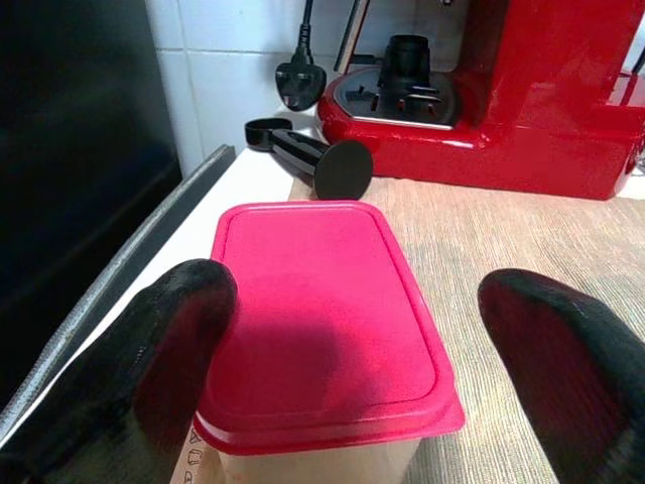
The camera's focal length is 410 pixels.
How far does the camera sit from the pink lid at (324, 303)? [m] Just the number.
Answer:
0.120
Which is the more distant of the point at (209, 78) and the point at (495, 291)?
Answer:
point at (209, 78)
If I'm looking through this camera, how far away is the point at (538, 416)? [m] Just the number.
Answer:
0.081
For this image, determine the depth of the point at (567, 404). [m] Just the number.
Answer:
0.070
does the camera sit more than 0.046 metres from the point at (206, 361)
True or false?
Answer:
True.
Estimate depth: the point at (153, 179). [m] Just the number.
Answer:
0.493
